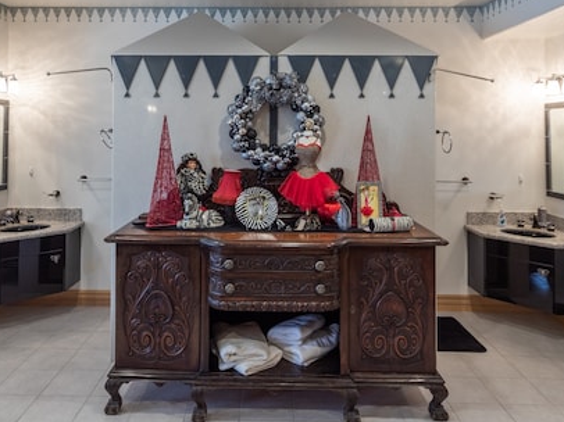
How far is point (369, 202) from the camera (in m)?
3.451
